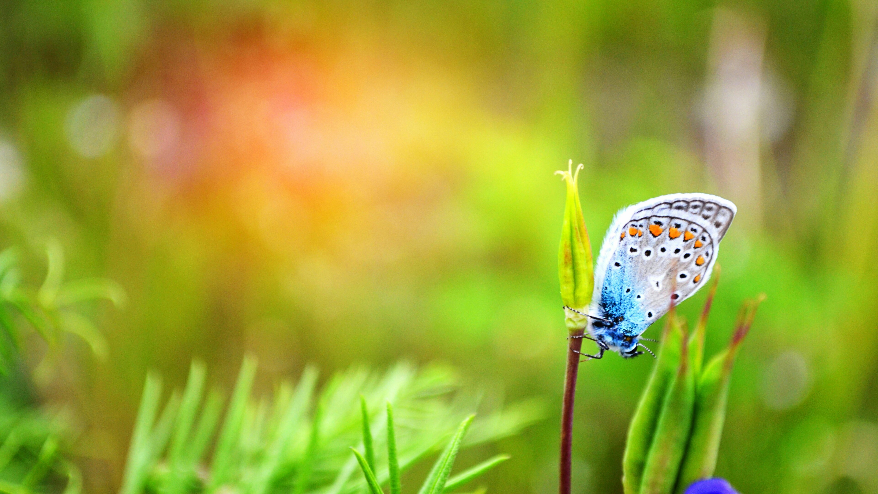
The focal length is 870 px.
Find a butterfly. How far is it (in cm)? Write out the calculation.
Location: (652, 265)
Edge pixels: (584, 353), (707, 195)
Size in the image = √((707 - 584)² + (353 - 195)²) = 200 px
Physical size ≈ 2.0 cm
Distance = focal length × physical size / size in the image = 870 × 2.0 / 200 = 8.7 cm
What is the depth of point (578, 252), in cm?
6.3
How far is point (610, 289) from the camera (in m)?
0.087
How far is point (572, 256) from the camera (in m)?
0.063
